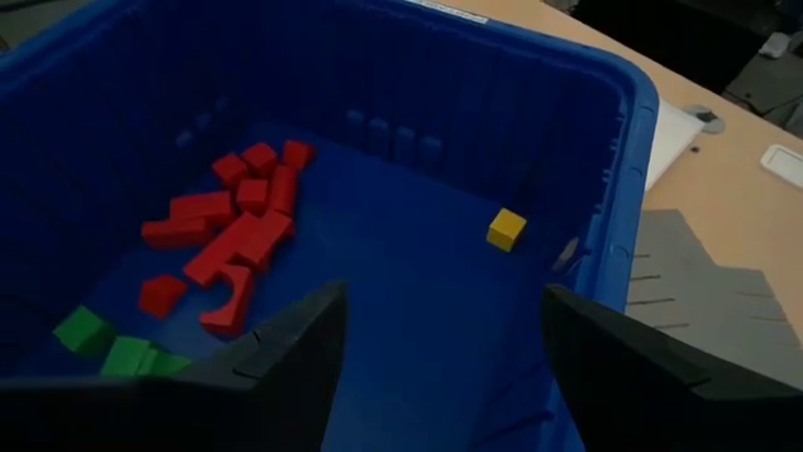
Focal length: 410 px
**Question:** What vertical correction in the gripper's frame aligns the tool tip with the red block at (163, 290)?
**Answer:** down: 0.137m

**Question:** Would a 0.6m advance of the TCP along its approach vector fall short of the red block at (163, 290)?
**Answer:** no

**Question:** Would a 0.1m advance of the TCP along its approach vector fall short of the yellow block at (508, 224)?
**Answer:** yes

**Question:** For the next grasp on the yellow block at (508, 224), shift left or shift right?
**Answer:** right

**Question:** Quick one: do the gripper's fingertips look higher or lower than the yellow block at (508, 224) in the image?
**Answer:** lower

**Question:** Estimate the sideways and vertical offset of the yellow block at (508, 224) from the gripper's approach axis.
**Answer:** right: 0.107m, down: 0.094m

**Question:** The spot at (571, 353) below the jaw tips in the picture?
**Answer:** yes

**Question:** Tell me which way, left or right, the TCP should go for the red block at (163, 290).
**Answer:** left

